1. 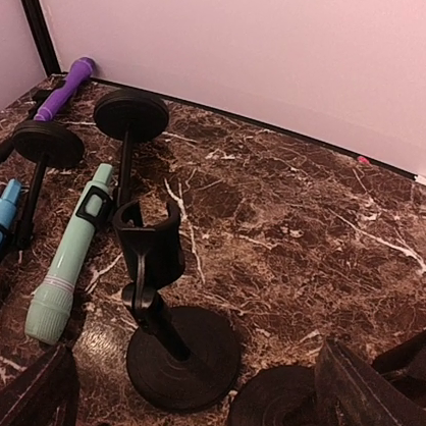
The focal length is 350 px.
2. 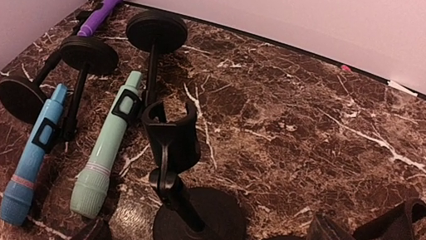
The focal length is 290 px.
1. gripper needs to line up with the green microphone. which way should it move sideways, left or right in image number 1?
Left
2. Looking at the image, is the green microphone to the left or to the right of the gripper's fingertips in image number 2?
Left
